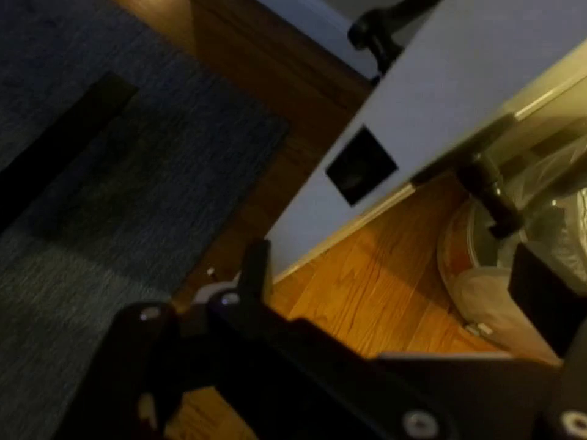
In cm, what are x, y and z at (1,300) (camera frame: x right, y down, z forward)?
(-61.5, 17.1, 97.1)

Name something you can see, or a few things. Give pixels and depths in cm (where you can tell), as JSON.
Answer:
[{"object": "lined bin", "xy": [466, 306]}, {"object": "rug", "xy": [99, 183], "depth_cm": 108.3}, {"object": "handle", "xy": [374, 40]}]

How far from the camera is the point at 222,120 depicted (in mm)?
1206

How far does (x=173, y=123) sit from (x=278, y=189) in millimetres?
319

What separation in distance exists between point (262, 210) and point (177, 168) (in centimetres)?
23.8

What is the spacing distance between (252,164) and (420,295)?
1.893 ft

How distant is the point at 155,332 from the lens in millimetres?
103

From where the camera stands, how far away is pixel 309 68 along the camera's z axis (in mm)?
1324

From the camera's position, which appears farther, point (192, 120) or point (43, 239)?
point (192, 120)

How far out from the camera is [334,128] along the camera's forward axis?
4.231ft

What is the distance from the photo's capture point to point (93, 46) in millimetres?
1173

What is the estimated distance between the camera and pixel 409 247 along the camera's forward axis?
1.236 m

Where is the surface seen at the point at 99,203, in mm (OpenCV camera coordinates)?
(-454, -39, 1070)

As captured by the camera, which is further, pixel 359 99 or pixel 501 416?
pixel 359 99

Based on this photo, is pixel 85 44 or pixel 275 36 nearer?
pixel 85 44

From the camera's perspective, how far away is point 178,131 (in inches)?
45.96

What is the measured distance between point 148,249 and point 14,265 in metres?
0.272

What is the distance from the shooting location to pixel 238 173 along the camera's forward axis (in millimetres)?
1179
